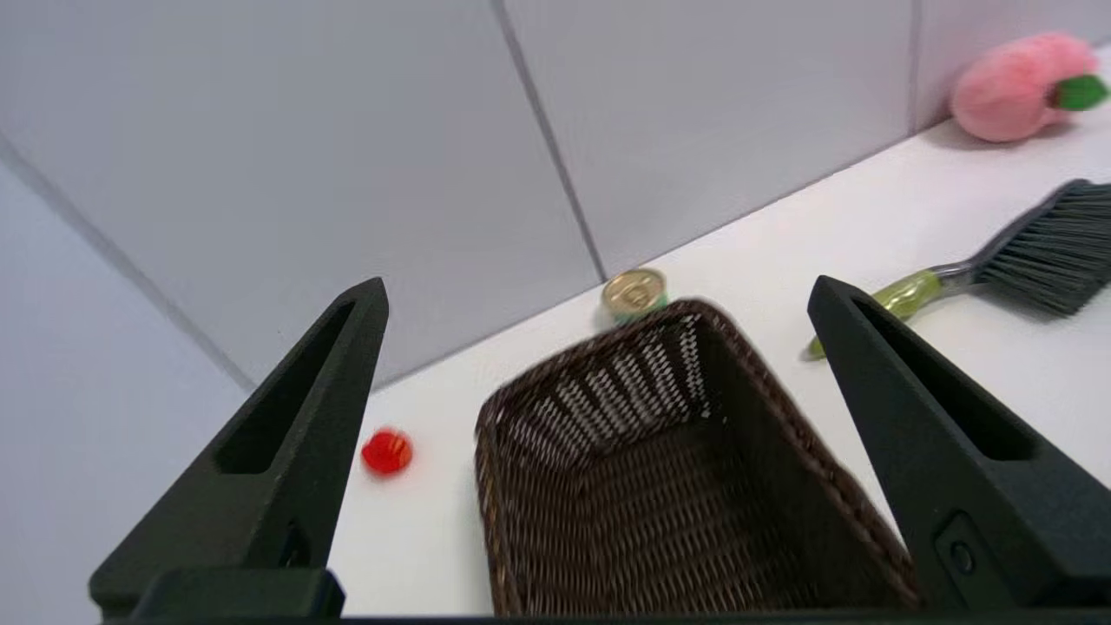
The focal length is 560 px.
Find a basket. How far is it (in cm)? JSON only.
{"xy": [486, 417], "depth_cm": 41.0}
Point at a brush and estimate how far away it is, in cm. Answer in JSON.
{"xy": [1034, 252], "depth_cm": 44.1}
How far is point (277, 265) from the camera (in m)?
0.541
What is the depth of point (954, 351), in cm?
42.6
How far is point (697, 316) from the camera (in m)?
0.416
